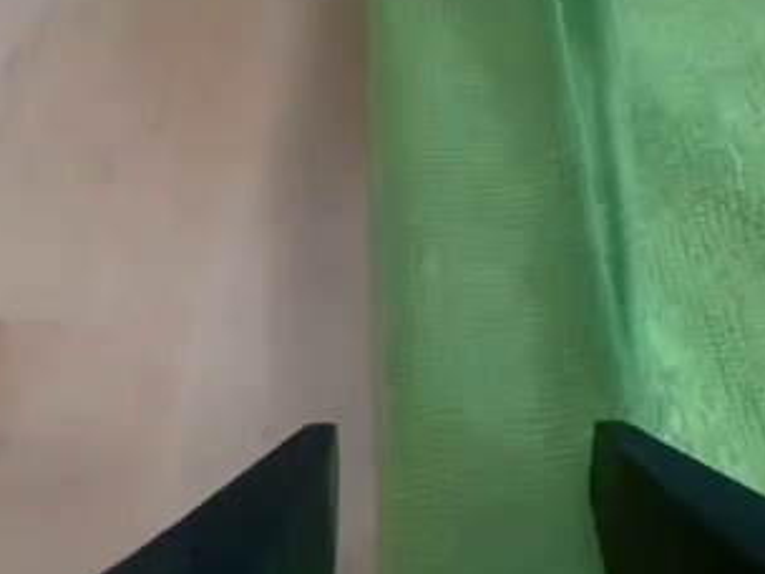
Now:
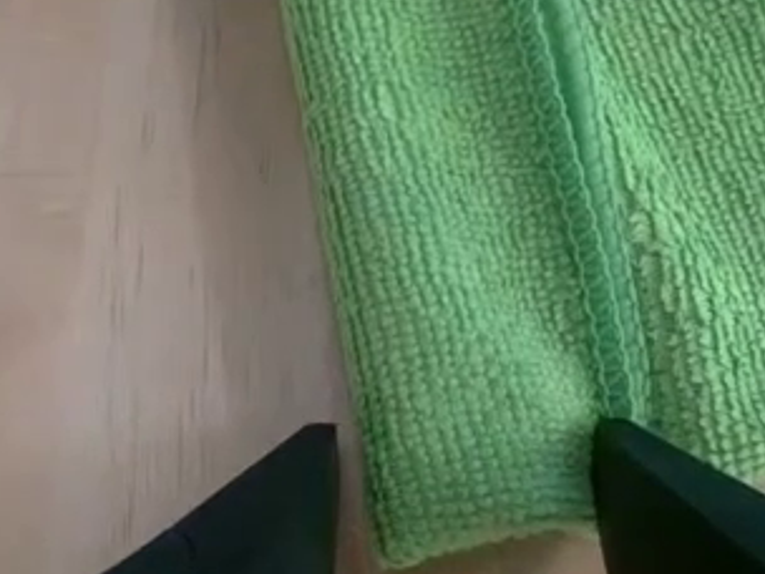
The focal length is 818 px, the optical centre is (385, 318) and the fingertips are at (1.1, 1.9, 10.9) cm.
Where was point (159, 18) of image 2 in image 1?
[260, 207]
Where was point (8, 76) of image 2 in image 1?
[119, 242]
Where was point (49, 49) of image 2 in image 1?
[158, 222]
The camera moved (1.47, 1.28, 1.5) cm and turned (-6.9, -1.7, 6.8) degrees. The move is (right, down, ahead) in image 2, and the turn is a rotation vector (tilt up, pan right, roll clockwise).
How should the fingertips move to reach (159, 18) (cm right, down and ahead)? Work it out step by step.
Same point in image 1: (260, 207)
Lens distortion: small
With the camera's turn undone = (260, 207) rotated by (6.9, 1.7, -6.8) degrees = (264, 120)
Disparity in x = 264 − 159 = 105 px
Pixels from centre = 264 − 385 = -121 px
Depth = (focal length × move right − pixels from centre × move ahead) ÷ disparity = (818 × 1.47 − (-121) × 1.5) ÷ 105 = (1202.46 − (-181.5)) ÷ 105 = 1383.96 ÷ 105 = 13.2 cm
Right of the camera = (x − centre x) × depth ÷ focal length = (159 − 385) × 13.2 ÷ 818 = -3.6 cm
Down from the camera = (y − centre y) × depth ÷ focal length = (18 − 318) × 13.2 ÷ 818 = -4.8 cm
Offset = (right, down, depth) − fingertips = (-3.6, -4.8, 13.2) − (1.1, 1.9, 10.9) = (-4.7, -6.7, 2.3) cm
If I closed now, would that point be between the fingertips? no
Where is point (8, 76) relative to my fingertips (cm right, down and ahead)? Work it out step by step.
Same point in image 1: (119, 242)
Lens distortion: small
With the camera's turn undone = (119, 242) rotated by (6.9, 1.7, -6.8) degrees = (128, 174)
Disparity in x = 128 − 8 = 120 px
Pixels from centre = 128 − 385 = -257 px
Depth = (focal length × move right − pixels from centre × move ahead) ÷ disparity = (818 × 1.47 − (-257) × 1.5) ÷ 120 = (1202.46 − (-385.5)) ÷ 120 = 1587.96 ÷ 120 = 13.2 cm
Right of the camera = (x − centre x) × depth ÷ focal length = (8 − 385) × 13.2 ÷ 818 = -6.1 cm
Down from the camera = (y − centre y) × depth ÷ focal length = (76 − 318) × 13.2 ÷ 818 = -3.9 cm
Offset = (right, down, depth) − fingertips = (-6.1, -3.9, 13.2) − (1.1, 1.9, 10.9) = (-7.2, -5.8, 2.3) cm
If I closed now, would that point be between the fingertips? no
